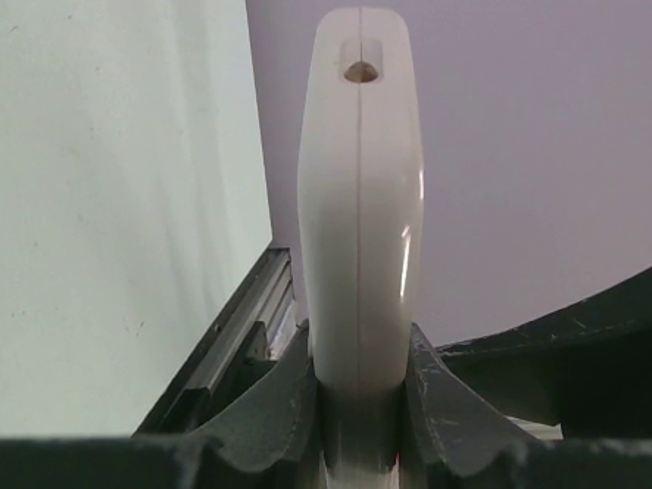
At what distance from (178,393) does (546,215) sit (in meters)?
0.539

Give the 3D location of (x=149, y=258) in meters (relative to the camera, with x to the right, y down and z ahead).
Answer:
(-0.116, 0.009, 0.390)

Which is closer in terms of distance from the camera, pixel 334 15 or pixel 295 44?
pixel 334 15

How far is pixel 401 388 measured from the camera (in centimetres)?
10.1

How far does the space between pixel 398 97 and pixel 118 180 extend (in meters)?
0.300

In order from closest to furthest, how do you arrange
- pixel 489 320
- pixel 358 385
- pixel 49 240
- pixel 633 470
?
1. pixel 633 470
2. pixel 358 385
3. pixel 49 240
4. pixel 489 320

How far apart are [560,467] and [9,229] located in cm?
26.8

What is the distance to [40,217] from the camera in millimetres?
276

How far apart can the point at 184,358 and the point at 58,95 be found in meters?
0.219

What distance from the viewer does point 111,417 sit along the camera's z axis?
33.1 centimetres

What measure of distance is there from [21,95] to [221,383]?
306 millimetres

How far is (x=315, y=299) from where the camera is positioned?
0.088 meters

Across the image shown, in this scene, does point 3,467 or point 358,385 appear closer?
point 3,467

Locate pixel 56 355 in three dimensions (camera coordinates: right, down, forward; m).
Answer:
(-0.127, 0.053, 0.282)

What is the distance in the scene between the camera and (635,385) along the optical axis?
19.0 cm

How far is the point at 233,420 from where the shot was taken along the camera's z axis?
85 millimetres

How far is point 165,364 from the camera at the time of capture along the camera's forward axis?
16.04 inches

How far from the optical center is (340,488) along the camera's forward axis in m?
0.116

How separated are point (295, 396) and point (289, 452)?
2.4 cm

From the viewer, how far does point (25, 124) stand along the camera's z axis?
26.8 cm

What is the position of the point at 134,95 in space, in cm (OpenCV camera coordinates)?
(-12.2, -9.6, 37.9)

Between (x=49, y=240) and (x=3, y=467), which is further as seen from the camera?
(x=49, y=240)

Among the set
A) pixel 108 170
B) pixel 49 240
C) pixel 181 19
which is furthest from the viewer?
pixel 181 19
